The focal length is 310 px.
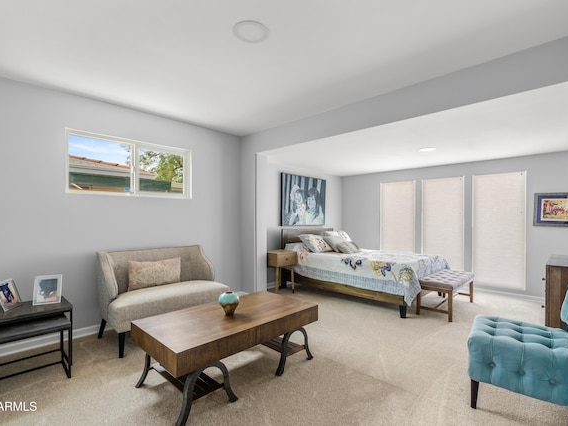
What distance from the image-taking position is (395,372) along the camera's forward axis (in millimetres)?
2501

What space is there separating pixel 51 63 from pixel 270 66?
1791 millimetres

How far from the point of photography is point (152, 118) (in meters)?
3.79

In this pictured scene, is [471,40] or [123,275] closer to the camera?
[471,40]

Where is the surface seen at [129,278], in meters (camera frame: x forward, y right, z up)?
(3.29, -1.65, -0.70)

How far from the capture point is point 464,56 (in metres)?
2.38

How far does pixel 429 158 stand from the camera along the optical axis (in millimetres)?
5070

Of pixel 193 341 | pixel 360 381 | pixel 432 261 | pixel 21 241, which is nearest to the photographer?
pixel 193 341

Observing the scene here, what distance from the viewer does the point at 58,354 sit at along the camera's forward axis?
2.82m

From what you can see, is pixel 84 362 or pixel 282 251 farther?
pixel 282 251

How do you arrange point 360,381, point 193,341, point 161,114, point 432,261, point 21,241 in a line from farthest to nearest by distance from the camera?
point 432,261, point 161,114, point 21,241, point 360,381, point 193,341

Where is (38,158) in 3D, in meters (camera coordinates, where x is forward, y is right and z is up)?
(2.97, -2.36, 0.53)

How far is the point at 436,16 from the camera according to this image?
1.92m

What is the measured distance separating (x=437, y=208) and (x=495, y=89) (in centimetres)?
372

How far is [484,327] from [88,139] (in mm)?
4082

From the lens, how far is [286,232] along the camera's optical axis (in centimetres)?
562

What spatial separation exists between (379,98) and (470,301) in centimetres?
338

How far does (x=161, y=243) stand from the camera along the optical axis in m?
3.86

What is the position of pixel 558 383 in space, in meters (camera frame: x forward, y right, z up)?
(1.74, 1.56, -0.97)

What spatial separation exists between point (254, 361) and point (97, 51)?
9.13 ft

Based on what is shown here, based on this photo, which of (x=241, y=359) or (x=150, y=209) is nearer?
(x=241, y=359)

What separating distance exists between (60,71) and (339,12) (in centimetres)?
240

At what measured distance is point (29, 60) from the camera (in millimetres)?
2484
